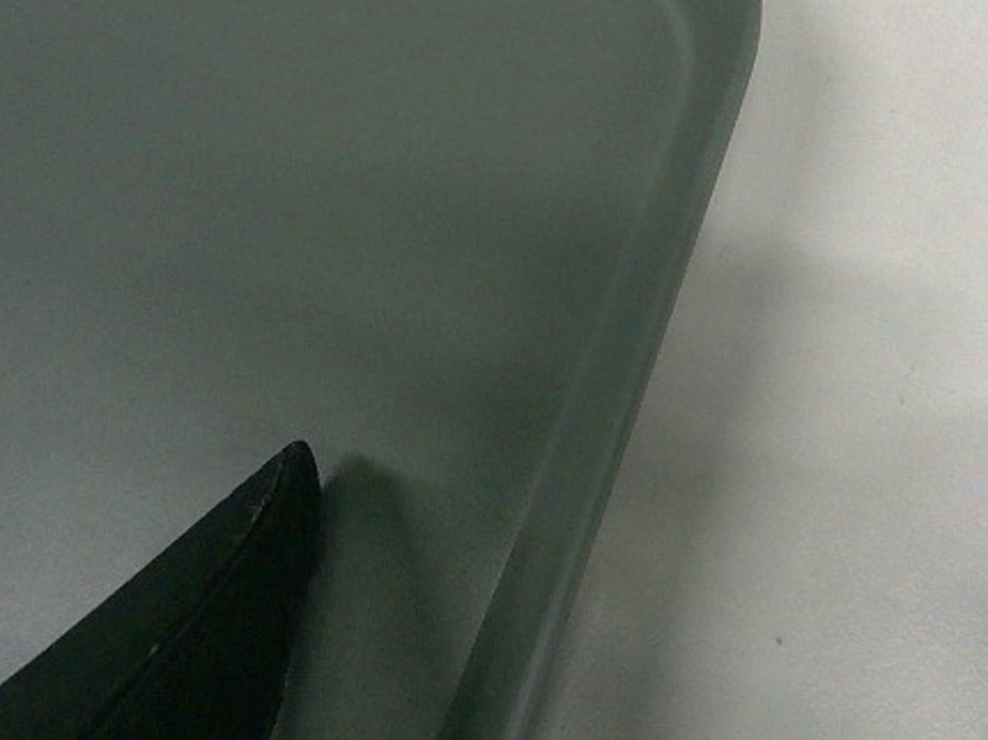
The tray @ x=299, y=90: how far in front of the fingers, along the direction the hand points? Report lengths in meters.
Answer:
0.042
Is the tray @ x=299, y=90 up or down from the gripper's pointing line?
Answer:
up
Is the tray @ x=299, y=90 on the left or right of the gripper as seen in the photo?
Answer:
left
